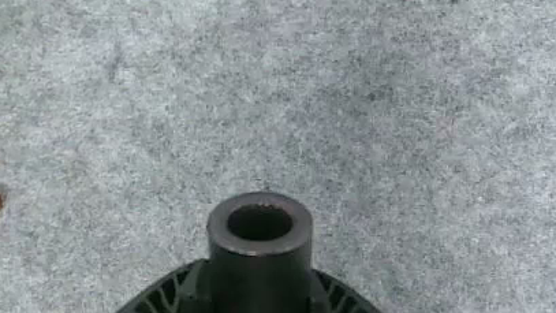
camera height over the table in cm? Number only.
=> 24.5
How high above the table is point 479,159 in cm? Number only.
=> 0.0
